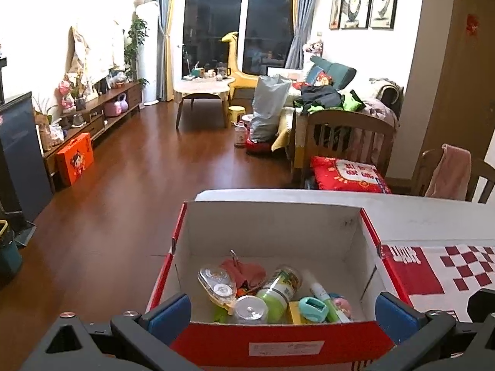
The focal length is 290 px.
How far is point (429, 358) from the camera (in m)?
0.070
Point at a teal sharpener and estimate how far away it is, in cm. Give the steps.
Pixel: (313, 308)
Edge pixels: (299, 302), (326, 316)
Size in the image = sqrt((326 - 299)^2 + (316 - 302)^2) = 30 px
Actual size ≈ 3.9 cm
Depth = focal length * actual size / size in the image = 290 * 3.9 / 30 = 37.7 cm
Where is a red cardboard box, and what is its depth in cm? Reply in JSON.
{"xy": [283, 345], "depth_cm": 28.9}
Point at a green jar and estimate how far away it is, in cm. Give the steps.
Pixel: (281, 289)
Edge pixels: (263, 285), (290, 301)
Size in the image = sqrt((290 - 263)^2 + (301 - 285)^2) = 31 px
Actual size ≈ 4.3 cm
Depth = focal length * actual size / size in the image = 290 * 4.3 / 31 = 40.2 cm
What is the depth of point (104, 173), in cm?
215.1
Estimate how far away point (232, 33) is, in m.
3.789
